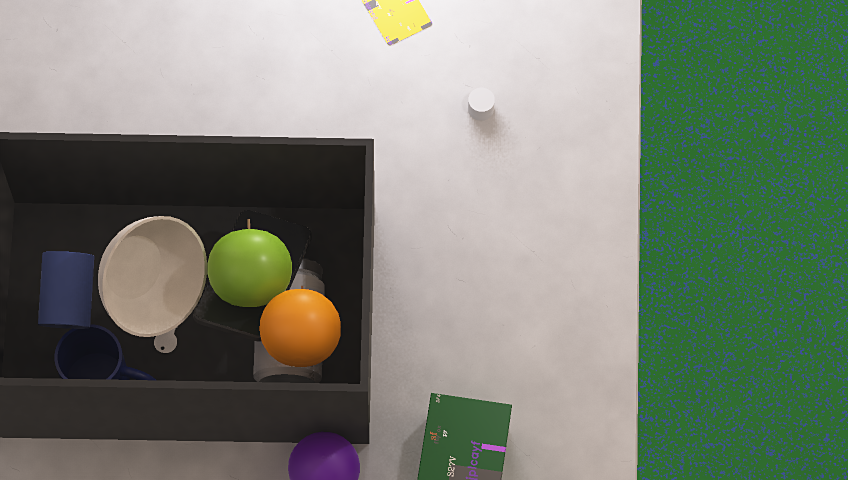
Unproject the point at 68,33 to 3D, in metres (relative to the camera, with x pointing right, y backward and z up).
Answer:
(-0.378, -2.880, 0.219)

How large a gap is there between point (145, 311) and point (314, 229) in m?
0.235

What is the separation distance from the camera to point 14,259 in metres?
2.784

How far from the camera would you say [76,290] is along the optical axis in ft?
8.621

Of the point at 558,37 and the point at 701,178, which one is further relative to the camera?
the point at 701,178

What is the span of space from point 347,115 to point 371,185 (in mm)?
228

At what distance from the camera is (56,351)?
8.728ft

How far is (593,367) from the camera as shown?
2.752 m

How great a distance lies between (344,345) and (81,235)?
0.297 m

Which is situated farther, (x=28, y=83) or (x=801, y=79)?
(x=801, y=79)

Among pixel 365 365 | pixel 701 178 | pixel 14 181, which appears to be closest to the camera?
pixel 365 365

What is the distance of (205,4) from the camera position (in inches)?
113.96

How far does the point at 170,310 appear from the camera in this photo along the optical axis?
104.37 inches

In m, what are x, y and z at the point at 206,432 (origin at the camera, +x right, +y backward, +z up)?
(-0.216, -2.691, -0.191)

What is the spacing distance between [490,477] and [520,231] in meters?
0.298

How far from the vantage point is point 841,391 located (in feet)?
11.948

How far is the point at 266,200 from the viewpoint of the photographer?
9.153ft
